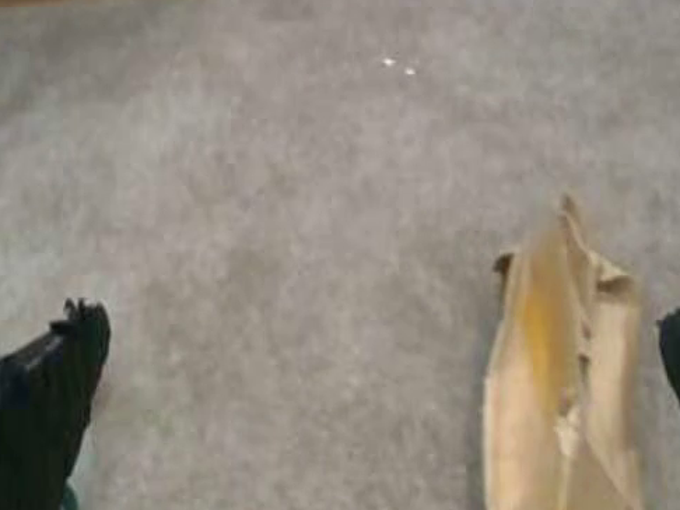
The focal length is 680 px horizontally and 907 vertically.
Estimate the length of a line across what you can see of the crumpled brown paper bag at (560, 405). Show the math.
Physical size ≈ 8.7 cm
Opposite edges: (482, 407), (635, 405)
Apparent size = sqrt((635 - 482)^2 + (407 - 405)^2) = 153 px
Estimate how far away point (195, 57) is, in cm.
73.9
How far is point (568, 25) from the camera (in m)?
0.644
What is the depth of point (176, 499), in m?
0.425
